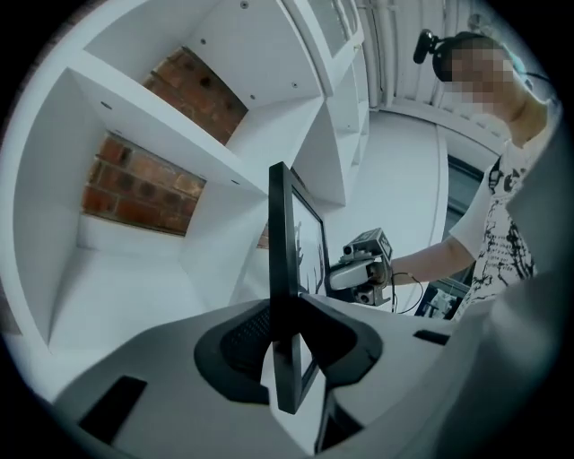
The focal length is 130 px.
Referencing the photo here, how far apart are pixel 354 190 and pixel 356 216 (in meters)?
0.185

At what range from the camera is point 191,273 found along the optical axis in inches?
10.26

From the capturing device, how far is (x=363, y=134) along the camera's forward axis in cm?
84.4

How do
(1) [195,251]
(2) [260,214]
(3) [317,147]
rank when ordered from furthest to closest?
(3) [317,147] > (1) [195,251] > (2) [260,214]

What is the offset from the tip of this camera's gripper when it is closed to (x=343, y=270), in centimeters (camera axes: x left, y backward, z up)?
(-8.1, -8.8, -1.2)

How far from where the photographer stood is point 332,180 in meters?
0.585

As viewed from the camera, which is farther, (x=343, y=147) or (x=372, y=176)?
(x=372, y=176)

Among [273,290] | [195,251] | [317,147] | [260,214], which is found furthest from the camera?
[317,147]

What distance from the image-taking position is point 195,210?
0.305 meters

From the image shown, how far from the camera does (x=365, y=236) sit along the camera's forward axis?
0.283m

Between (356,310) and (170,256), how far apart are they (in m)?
0.401

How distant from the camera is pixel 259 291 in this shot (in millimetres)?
401

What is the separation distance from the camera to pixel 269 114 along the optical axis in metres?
0.252

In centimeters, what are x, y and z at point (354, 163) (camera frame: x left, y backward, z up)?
(-47.7, -83.7, 45.3)

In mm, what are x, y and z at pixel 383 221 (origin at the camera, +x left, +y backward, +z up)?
(-608, -746, 41)

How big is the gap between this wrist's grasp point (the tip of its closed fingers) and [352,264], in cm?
18.1

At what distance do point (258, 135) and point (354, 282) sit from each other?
0.328 m

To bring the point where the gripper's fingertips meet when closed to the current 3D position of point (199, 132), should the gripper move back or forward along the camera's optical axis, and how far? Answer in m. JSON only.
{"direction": "back", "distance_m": 0.020}

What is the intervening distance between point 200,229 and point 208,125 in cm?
31.7

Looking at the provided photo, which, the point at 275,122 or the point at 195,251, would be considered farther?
the point at 195,251

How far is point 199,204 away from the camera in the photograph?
299 millimetres

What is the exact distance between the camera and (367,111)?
0.636m

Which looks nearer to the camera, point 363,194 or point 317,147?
point 317,147

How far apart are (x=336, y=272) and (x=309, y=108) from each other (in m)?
0.299

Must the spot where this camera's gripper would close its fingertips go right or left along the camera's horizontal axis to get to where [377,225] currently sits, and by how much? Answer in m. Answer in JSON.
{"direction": "right", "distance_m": 0.557}

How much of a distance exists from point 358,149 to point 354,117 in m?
0.244

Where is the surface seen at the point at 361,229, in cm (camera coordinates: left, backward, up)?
(-47.0, -78.1, -0.4)
